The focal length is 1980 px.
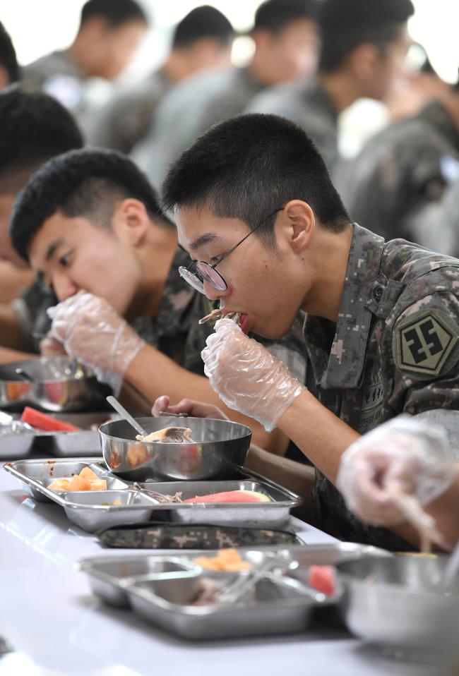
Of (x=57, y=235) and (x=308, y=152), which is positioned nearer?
(x=308, y=152)

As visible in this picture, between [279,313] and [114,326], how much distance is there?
1760mm

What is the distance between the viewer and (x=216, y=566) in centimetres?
306

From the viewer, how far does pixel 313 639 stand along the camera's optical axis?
2.84m

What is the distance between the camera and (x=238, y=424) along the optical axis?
471cm

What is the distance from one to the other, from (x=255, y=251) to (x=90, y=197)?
225 centimetres

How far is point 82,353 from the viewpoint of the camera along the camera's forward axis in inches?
246

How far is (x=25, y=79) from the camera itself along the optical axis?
15617 mm

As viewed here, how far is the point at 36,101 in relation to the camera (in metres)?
7.90

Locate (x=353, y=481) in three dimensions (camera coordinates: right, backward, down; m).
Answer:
(0.18, -2.94, 0.21)

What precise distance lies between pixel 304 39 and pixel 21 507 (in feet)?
36.7

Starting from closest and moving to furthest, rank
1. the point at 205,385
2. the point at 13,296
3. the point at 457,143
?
1. the point at 205,385
2. the point at 13,296
3. the point at 457,143

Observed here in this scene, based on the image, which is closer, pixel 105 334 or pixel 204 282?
pixel 204 282

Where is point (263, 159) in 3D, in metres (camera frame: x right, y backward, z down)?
(0.07, -4.43, -0.40)

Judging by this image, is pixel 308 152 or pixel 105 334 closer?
pixel 308 152

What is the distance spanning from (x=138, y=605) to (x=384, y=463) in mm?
419

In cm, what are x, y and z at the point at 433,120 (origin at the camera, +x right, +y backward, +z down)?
(127, -1228, -135)

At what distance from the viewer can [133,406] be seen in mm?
6504

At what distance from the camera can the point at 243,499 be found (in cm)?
396

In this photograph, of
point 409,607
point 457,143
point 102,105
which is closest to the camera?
point 409,607

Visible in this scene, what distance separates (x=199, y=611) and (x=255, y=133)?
1.96 meters

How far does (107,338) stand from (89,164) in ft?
2.29

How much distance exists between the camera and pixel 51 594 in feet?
10.5
